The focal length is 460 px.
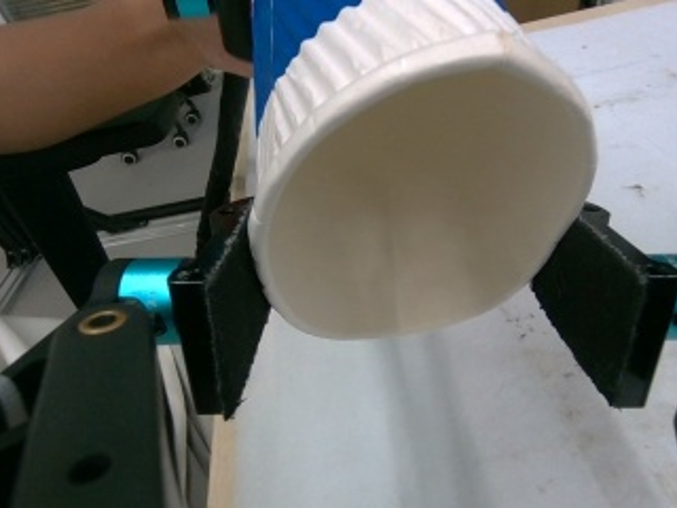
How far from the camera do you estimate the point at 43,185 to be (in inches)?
16.33

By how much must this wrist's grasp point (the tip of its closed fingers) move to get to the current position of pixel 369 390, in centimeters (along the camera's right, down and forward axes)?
(-0.2, 5.8, 10.4)

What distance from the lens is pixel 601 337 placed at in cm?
8.1

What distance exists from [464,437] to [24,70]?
38.0cm

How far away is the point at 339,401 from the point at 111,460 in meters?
0.17

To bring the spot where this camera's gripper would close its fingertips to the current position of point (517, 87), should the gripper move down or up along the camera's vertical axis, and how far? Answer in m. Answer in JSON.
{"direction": "up", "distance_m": 0.032}

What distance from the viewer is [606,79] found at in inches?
15.50

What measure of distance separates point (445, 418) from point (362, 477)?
43 millimetres

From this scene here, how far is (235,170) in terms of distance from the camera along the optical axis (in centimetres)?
40.8

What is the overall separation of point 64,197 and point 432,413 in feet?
1.27

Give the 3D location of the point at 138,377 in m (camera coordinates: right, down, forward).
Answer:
(-0.025, 0.016, 0.059)

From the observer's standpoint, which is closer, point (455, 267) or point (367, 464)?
point (455, 267)

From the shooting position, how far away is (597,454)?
17.2 centimetres

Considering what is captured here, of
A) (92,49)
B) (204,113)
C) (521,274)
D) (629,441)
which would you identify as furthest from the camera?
(204,113)

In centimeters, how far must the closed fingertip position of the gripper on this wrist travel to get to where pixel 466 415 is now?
11.3

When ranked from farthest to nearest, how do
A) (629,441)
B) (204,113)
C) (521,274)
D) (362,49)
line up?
(204,113)
(629,441)
(521,274)
(362,49)

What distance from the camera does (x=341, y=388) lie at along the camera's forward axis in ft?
0.72

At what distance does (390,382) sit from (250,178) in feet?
0.77

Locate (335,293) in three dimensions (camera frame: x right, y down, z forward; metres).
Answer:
(-0.001, 0.008, 0.097)

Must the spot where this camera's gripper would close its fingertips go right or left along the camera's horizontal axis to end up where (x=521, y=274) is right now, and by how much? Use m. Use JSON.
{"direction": "right", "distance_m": 0.024}

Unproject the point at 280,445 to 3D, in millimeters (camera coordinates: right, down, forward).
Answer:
(-25, 85, 205)

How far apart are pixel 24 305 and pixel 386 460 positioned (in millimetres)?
1550

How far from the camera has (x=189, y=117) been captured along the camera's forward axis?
2201mm

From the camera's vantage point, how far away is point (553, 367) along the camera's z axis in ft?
0.67

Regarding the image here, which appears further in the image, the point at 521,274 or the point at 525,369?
the point at 525,369

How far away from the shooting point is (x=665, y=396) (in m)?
0.18
